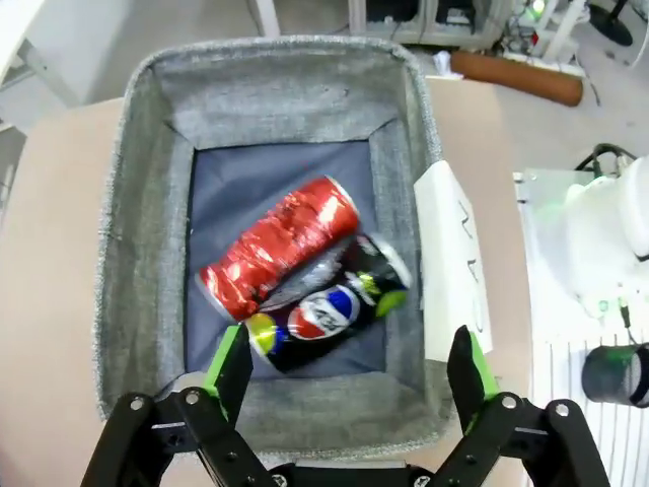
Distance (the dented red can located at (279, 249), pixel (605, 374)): 0.421 meters
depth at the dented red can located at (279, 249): 0.255 meters
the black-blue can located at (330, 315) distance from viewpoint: 0.251 meters
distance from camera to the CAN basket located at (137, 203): 0.267 meters
